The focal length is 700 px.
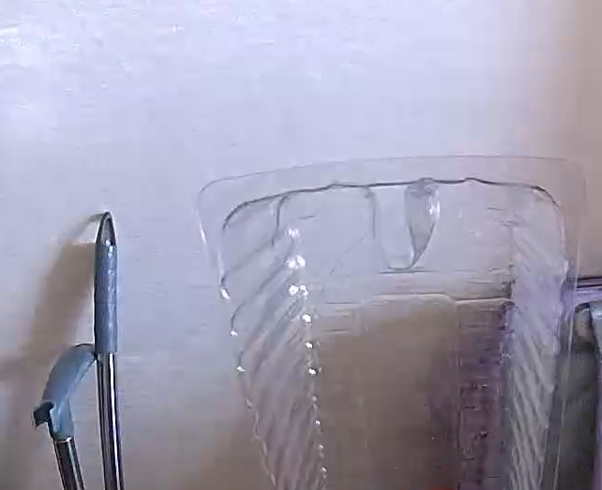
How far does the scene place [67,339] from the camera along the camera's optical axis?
61.8cm

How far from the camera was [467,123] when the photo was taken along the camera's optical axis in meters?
0.585

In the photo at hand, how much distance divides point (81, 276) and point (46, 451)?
0.183 m

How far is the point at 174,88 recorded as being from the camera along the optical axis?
1.872 ft

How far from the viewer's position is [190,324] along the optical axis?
24.38 inches

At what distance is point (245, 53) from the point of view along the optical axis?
56.6 cm

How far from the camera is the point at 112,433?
0.596 meters

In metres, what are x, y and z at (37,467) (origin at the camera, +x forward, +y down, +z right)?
(0.648, 0.206, -0.270)

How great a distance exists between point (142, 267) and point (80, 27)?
0.215 m

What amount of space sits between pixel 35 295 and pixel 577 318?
474 mm

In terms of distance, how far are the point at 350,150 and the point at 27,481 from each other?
1.469 feet

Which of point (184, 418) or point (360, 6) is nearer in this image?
point (360, 6)

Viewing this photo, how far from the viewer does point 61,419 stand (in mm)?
529

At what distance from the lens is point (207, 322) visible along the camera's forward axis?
2.034ft

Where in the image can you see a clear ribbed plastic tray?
(407,382)

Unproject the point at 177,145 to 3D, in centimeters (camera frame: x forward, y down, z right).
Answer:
(58.3, -8.5, -10.3)

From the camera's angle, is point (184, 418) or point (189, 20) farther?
point (184, 418)
